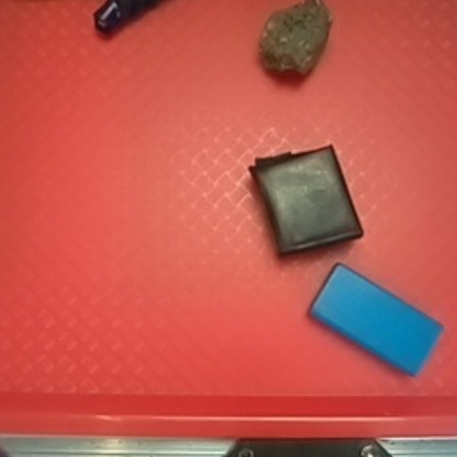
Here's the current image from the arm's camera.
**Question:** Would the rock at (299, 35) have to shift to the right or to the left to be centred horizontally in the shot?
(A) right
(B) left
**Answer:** (B) left

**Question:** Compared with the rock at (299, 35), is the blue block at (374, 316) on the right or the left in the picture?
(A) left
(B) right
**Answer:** (B) right

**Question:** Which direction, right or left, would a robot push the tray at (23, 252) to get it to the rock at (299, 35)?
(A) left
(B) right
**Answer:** (B) right

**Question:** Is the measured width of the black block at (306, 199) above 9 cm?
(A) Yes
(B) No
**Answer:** (B) No

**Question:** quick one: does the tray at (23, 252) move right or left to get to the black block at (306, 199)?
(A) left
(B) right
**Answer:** (B) right

